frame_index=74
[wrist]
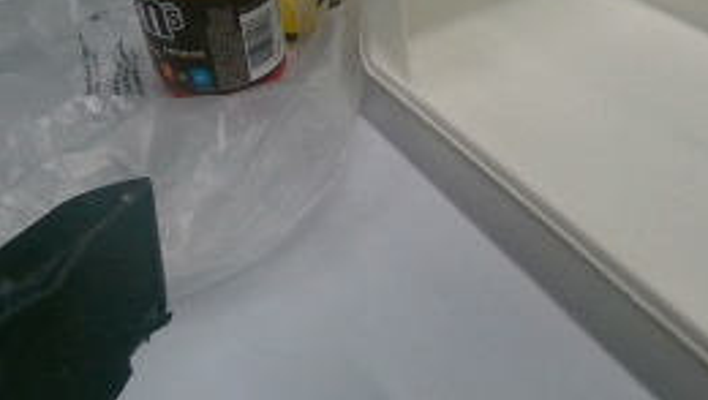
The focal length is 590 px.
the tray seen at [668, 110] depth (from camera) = 27.2 centimeters
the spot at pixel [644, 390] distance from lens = 18.7 centimeters
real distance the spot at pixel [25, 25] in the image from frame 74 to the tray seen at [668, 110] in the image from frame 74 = 29.5 centimeters
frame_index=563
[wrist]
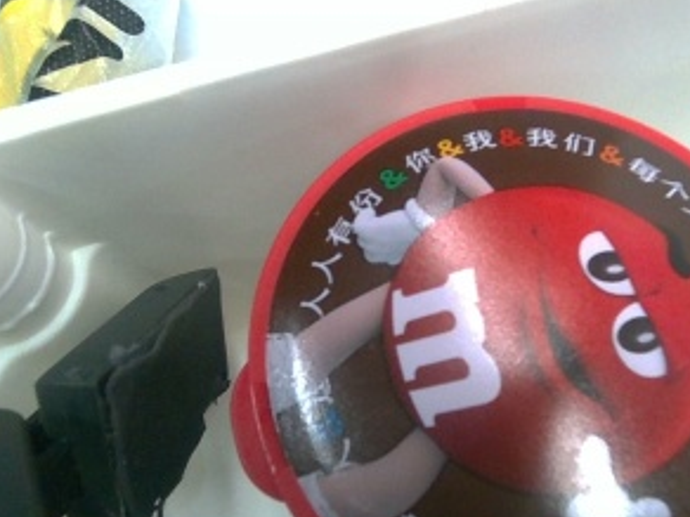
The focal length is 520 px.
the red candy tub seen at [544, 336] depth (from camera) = 5.1 centimeters
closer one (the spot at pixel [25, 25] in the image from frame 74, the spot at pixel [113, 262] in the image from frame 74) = The spot at pixel [113, 262] in the image from frame 74
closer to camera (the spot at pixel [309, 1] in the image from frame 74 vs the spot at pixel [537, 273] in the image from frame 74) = The spot at pixel [537, 273] in the image from frame 74
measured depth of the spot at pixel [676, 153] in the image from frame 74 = 25.3 centimeters
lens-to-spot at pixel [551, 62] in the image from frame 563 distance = 7.9 centimeters
